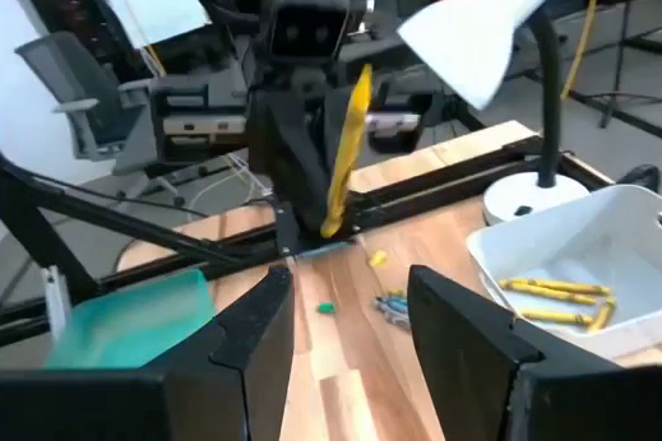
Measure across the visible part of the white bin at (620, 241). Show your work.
Real size ≈ 15.8 cm
Edge pixels: (579, 199), (630, 351)
Size in pixels = sqrt((630 - 579)^2 + (351 - 199)^2) = 160 px
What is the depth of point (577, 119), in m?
2.279
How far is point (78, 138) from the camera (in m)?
2.508
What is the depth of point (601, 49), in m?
2.899
